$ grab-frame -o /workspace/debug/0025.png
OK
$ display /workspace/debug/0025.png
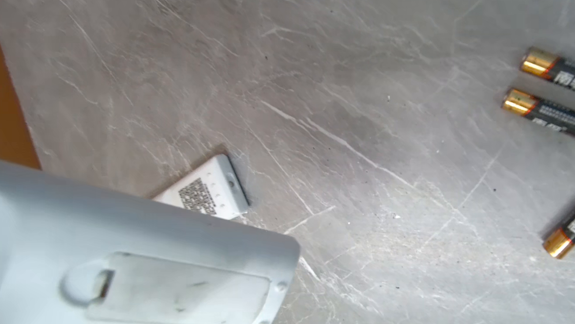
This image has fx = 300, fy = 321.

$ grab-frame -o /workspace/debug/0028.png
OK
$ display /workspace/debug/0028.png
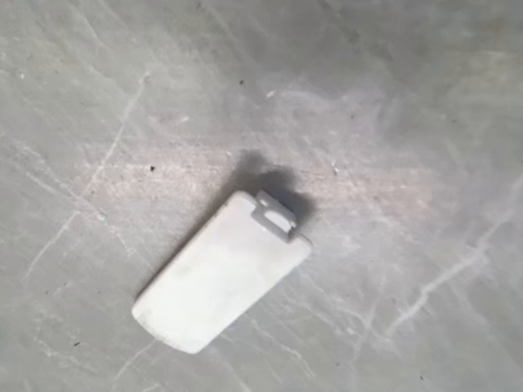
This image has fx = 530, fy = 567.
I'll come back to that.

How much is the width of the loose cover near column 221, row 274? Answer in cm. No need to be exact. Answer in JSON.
{"answer_cm": 3}
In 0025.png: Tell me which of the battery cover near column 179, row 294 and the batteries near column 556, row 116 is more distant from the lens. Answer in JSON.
{"answer": "batteries"}
